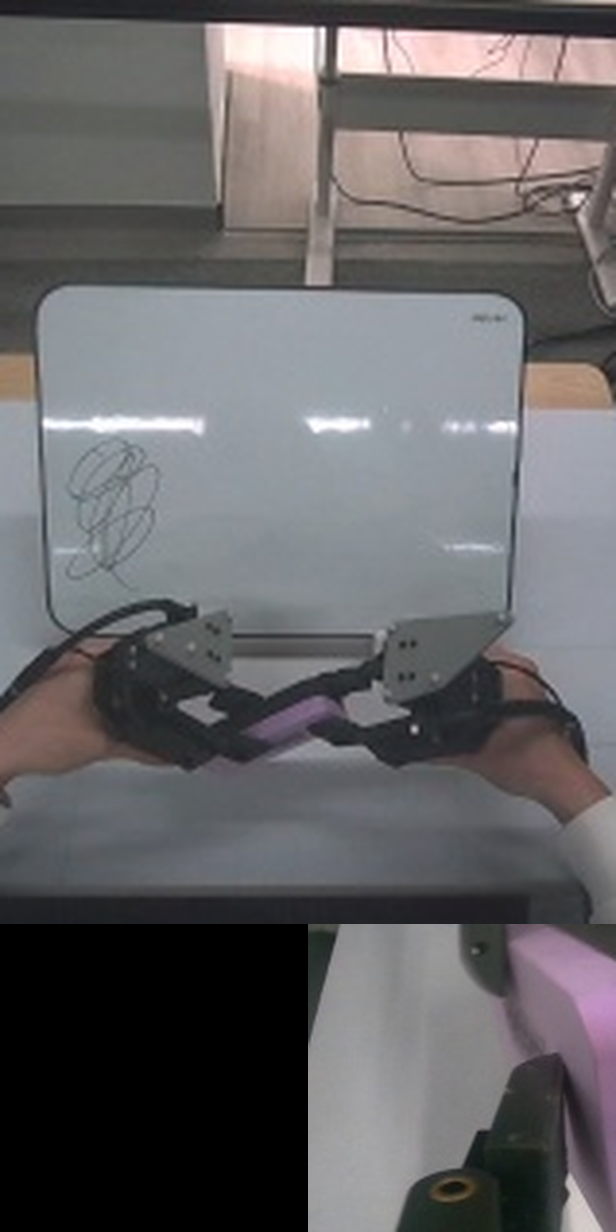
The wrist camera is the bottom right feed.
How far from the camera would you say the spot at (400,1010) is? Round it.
Roughly 24 cm
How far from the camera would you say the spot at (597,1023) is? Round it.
Roughly 8 cm
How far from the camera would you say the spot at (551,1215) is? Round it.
Roughly 7 cm
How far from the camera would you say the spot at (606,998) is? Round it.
Roughly 8 cm
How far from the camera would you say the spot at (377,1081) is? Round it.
Roughly 22 cm
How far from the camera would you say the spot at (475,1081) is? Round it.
Roughly 22 cm
